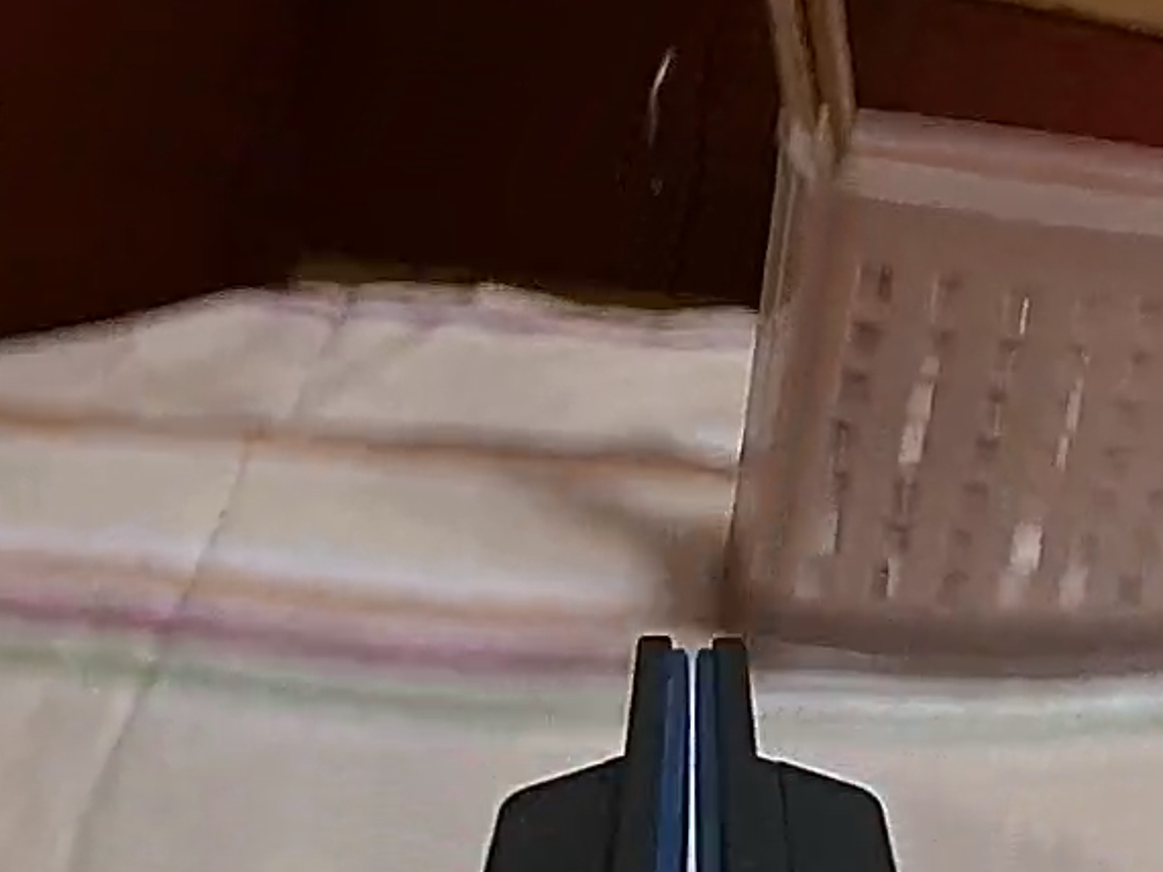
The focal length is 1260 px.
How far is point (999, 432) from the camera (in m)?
0.320
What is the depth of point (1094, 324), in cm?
30.8
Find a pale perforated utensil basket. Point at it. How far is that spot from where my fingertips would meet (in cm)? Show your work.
Where the fingertips would meet: at (689, 695), depth ≈ 13.1 cm
Pale perforated utensil basket: at (1037, 418), depth ≈ 31.9 cm
Ahead = object depth − fingertip depth = 31.9 − 13.1 = 18.8 cm
Right of the fingertips ≈ 9.0 cm
Down from the fingertips ≈ -2.2 cm
Distance = √(ahead² + right² + down²) = √(18.8² + 9.0² + (-2.2)²) = 21.0 cm
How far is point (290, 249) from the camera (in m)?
1.022
